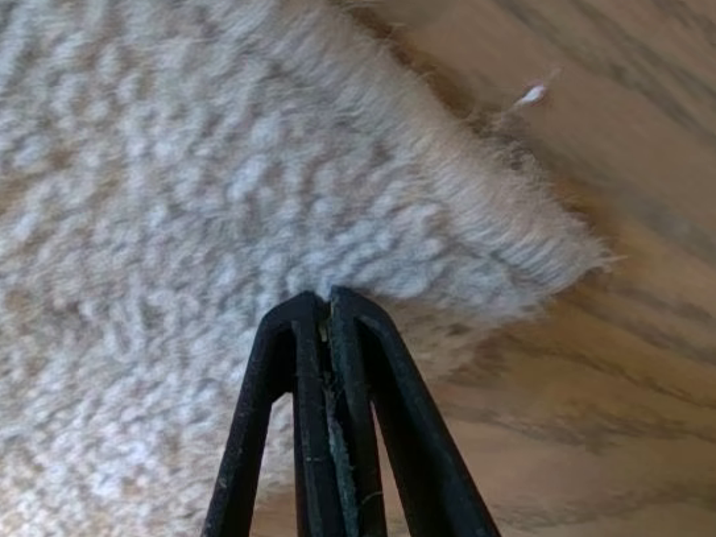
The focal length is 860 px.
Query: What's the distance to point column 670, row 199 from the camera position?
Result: Roughly 0.150 m
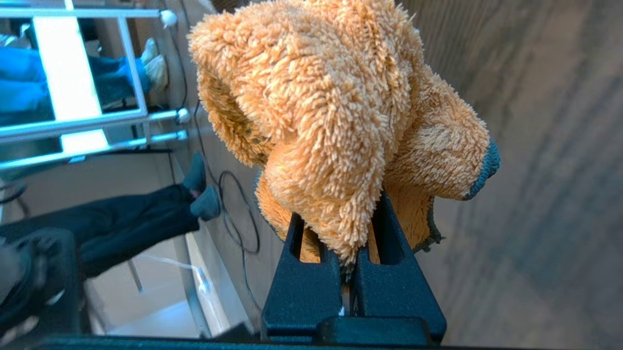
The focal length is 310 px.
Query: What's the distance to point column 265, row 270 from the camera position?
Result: Roughly 0.890 m
